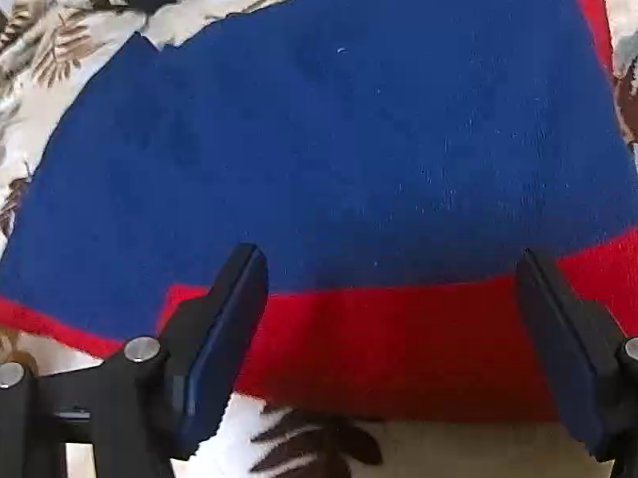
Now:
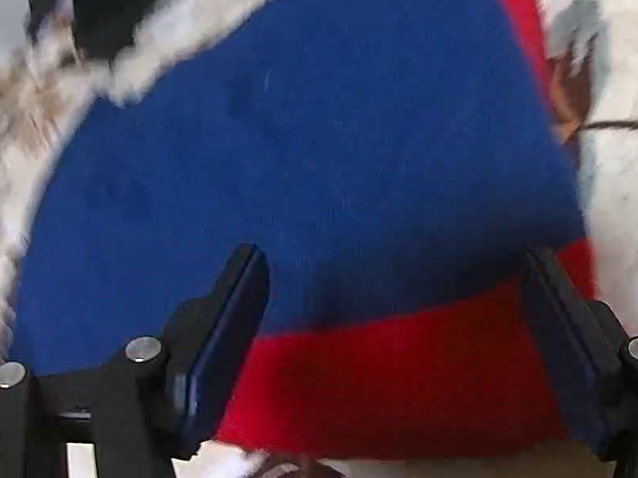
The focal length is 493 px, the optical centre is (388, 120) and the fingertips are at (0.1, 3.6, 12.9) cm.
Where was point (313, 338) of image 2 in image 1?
[340, 298]
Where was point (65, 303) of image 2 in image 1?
[76, 234]
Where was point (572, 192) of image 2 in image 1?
out of view
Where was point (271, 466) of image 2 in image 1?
[291, 423]
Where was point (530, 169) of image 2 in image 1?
[602, 166]
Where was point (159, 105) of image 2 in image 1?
[203, 52]
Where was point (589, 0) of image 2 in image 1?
out of view
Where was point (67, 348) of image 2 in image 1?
[72, 279]
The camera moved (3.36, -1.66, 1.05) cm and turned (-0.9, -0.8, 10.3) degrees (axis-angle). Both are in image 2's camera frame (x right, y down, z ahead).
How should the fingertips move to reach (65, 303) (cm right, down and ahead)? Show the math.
In image 1: (76, 234)
Lens distortion: too large to triangulate
Estimated depth ~ 24.9 cm
Right of the camera ~ -20.7 cm
Down from the camera ~ 11.7 cm
Offset = (right, down, depth) - fingertips = (-20.7, 11.7, 24.9) - (0.1, 3.6, 12.9) = (-20.8, 8.1, 12.0) cm
Would the fingertips close on that exact spot? no
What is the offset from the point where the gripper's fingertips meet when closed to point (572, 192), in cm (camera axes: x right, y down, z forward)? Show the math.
In image 1: out of view, so can't triangulate
Estimated depth ~ 14.3 cm
Right of the camera ~ 5.7 cm
Down from the camera ~ 2.2 cm
Offset = (right, down, depth) - fingertips = (5.7, 2.2, 14.3) - (0.1, 3.6, 12.9) = (5.6, -1.4, 1.4) cm
Would the fingertips close on that exact spot? no
